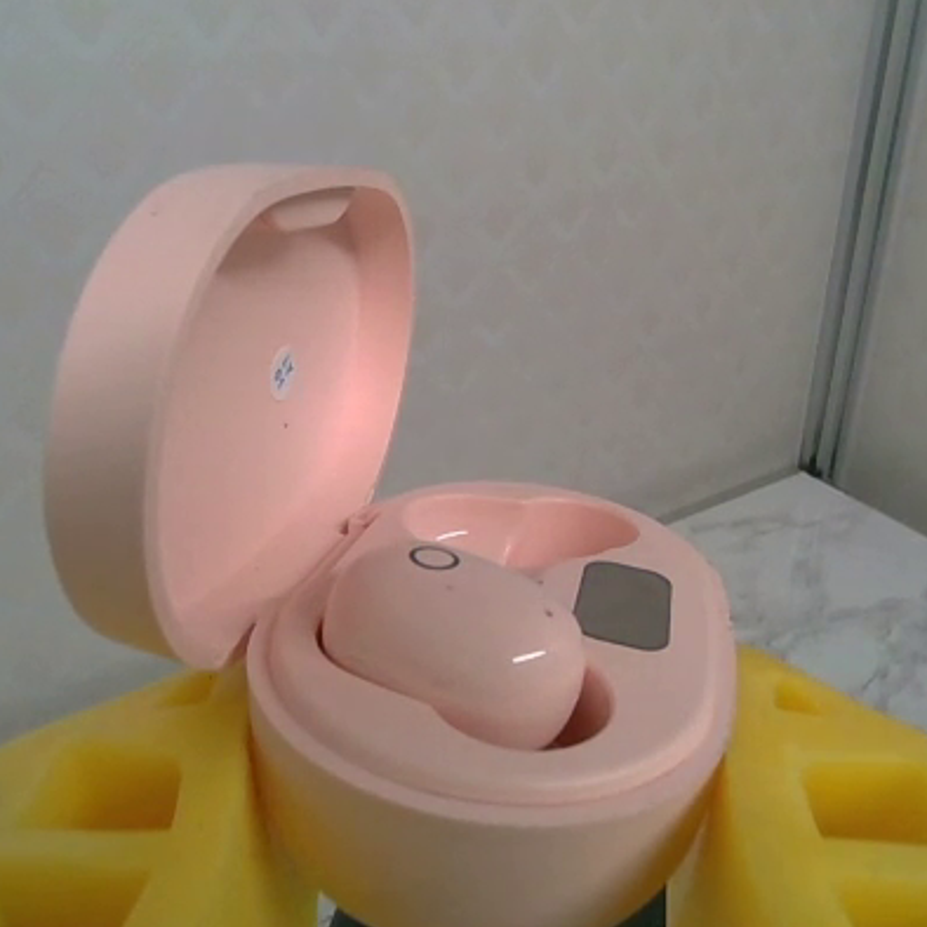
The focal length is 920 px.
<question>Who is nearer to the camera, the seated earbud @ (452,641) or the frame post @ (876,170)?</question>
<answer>The seated earbud</answer>
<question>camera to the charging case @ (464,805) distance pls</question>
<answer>58 mm</answer>
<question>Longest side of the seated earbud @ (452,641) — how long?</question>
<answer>21 mm</answer>
